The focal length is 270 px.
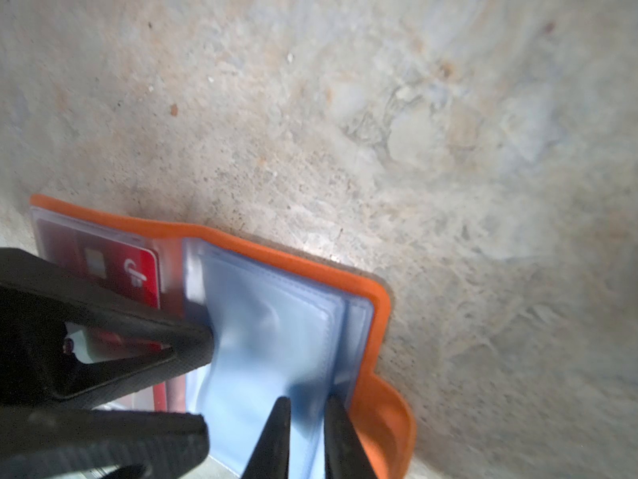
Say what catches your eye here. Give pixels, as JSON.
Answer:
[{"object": "clear sleeve", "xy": [272, 331]}]

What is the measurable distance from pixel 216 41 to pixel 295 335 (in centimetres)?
8.9

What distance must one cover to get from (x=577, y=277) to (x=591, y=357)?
0.063ft

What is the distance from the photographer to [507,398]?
2.95 inches

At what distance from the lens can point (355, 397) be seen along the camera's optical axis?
0.087 meters

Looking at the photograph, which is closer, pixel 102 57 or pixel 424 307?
pixel 424 307

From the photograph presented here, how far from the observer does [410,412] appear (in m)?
0.085

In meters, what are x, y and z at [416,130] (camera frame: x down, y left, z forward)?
(-0.025, -0.024, 0.070)

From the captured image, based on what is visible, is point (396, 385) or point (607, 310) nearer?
point (607, 310)

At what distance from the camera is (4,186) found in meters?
0.152

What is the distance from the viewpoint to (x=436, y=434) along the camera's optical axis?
0.277ft

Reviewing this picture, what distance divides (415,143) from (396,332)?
0.050 meters

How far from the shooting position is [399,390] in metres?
0.086

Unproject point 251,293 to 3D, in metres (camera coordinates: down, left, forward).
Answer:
(0.018, 0.024, 0.092)

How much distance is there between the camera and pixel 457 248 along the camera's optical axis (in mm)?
72

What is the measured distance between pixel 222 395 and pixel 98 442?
5.5 centimetres

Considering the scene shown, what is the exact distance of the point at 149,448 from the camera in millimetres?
62

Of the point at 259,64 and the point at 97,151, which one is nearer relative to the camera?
the point at 259,64
